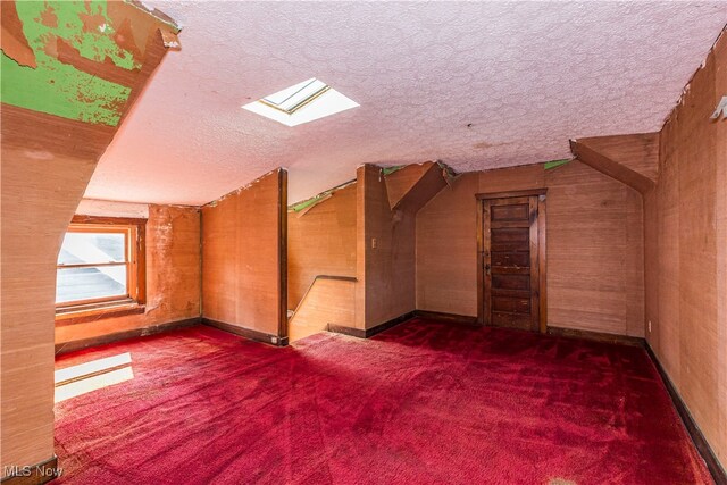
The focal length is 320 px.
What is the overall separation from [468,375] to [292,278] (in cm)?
383

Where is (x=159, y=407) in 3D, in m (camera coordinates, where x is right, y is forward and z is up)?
(-1.58, 2.50, -1.27)

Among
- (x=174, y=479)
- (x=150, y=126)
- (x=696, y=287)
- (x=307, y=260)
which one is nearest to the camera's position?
(x=174, y=479)

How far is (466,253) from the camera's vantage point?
5.06m

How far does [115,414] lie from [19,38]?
2419mm

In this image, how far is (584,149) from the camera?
3.55 metres

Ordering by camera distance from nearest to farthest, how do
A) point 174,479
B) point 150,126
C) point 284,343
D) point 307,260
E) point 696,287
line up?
point 174,479 < point 696,287 < point 150,126 < point 284,343 < point 307,260

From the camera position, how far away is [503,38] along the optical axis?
168cm

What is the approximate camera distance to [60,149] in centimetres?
167

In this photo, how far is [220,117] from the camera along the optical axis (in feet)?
8.13

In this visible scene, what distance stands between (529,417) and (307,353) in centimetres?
229

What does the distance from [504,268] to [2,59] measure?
509cm

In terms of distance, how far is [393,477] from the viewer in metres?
1.73

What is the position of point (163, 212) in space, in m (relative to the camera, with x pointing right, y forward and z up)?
(-2.92, 4.71, 0.43)

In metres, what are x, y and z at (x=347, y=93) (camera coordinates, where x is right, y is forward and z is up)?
(-0.12, 2.26, 1.04)

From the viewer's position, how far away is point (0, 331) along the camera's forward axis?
5.21ft

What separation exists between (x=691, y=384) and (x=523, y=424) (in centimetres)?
113

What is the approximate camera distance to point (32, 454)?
168 centimetres

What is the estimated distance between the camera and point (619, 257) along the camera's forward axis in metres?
4.05

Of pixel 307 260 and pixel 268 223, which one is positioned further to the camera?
pixel 307 260

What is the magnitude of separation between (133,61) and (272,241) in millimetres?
2565

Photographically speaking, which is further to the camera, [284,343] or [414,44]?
[284,343]

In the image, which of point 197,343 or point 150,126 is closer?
point 150,126
